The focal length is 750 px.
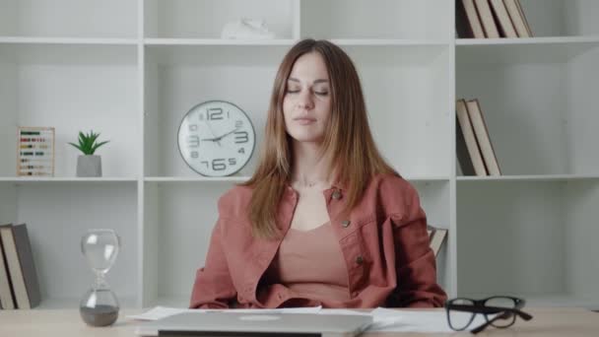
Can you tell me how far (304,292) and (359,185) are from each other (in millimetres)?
296

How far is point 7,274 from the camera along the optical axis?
101 inches

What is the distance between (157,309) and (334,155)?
73cm

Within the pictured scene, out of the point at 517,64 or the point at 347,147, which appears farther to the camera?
the point at 517,64

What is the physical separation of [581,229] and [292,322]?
6.77 feet

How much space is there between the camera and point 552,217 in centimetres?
295

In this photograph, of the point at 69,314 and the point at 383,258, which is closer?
the point at 69,314

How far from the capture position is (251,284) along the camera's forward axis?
1.74 metres

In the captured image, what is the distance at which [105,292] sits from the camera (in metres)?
1.19

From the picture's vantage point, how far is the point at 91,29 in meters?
2.90

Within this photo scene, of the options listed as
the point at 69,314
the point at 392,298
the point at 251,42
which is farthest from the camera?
the point at 251,42

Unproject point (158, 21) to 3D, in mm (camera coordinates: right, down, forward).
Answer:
(-549, -572, 2896)

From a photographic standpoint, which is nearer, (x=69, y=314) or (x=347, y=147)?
(x=69, y=314)

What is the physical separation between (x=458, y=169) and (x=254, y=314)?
1.83 metres

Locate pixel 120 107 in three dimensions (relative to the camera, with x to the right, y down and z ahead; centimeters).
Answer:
(-70, -24, 291)

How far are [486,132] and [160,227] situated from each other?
4.23 ft

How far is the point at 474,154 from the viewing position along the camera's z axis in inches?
103

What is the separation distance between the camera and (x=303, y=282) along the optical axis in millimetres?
1778

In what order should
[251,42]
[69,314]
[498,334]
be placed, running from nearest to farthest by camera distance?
[498,334] < [69,314] < [251,42]

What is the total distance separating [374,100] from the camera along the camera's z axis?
2936 mm

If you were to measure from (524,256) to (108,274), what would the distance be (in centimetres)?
163

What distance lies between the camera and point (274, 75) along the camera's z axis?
293cm

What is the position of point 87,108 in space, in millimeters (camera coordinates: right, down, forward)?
(-826, -232, 2900)
